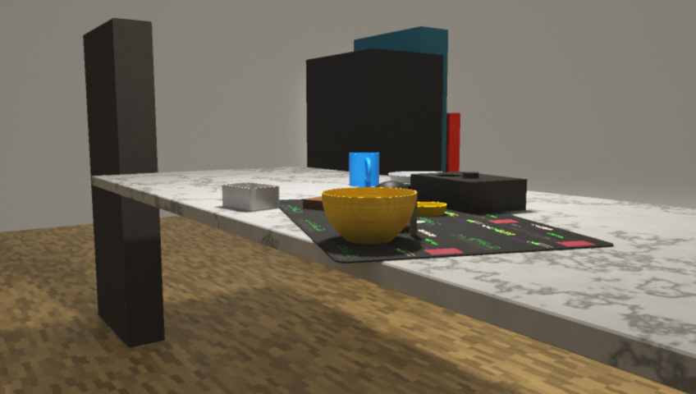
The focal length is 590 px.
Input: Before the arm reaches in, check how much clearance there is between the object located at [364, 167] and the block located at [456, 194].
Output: 25.7 cm
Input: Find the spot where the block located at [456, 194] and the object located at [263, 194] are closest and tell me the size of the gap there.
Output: 25.4 cm
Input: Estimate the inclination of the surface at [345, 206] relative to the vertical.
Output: 8 deg
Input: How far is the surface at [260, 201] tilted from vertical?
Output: 0 deg
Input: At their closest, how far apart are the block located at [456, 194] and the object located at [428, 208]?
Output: 2.8 cm
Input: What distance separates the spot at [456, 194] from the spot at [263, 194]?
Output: 33.3 cm
